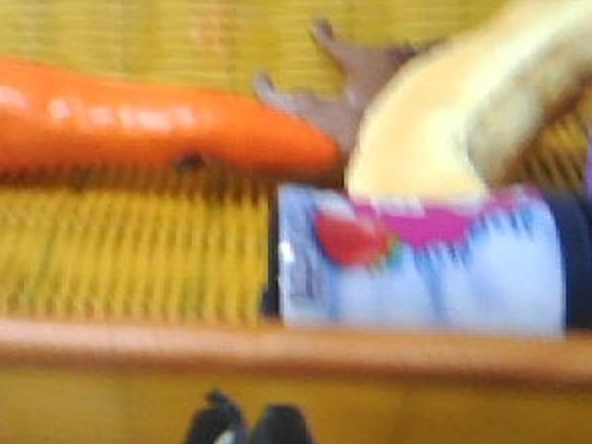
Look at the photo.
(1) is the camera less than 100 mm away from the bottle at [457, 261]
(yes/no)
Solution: no
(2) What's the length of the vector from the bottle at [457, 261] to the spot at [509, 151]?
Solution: About 81 mm, straight-line.
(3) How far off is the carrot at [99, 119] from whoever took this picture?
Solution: Somewhere near 348 mm.
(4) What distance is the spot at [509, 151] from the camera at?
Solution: The depth is 302 mm.
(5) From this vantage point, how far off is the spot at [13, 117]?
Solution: About 346 mm from the camera.
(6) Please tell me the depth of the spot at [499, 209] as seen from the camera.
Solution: Its depth is about 246 mm.
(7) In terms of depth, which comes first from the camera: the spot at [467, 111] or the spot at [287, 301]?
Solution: Should be the spot at [287, 301].
